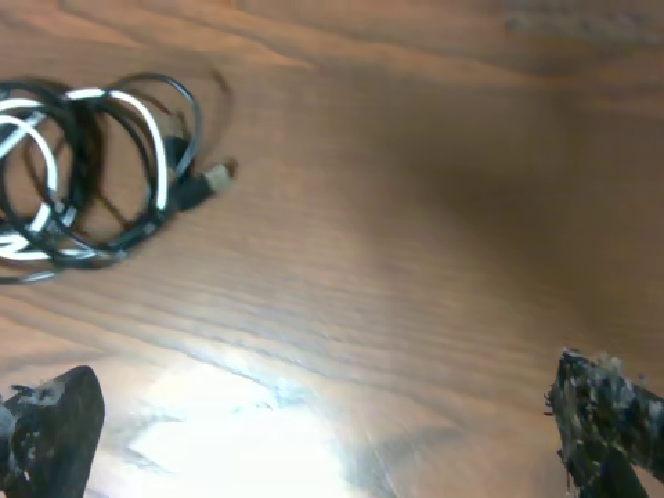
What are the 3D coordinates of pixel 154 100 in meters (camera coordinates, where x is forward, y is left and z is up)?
(0.255, 0.103, 0.086)

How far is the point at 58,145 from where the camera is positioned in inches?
10.12

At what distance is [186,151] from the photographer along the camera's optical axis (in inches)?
9.74

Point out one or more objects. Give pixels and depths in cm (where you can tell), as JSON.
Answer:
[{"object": "black cables", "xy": [172, 132]}, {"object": "black plug", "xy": [216, 174], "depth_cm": 24.5}]

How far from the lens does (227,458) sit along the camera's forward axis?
24.0 centimetres

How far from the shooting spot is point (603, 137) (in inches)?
9.45

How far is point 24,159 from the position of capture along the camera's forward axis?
0.845ft

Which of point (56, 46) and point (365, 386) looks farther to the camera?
point (56, 46)

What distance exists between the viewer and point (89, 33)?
26.1 centimetres

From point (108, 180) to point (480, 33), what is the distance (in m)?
0.225

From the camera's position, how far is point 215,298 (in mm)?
246

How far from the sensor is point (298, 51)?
25.3cm

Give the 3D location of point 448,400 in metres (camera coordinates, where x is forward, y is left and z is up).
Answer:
(0.235, -0.061, -0.079)

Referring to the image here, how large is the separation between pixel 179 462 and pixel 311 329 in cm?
10.3

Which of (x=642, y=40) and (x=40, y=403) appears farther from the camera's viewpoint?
(x=642, y=40)

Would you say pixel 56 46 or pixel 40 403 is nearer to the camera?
pixel 40 403

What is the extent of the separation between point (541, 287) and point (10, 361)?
0.298 m
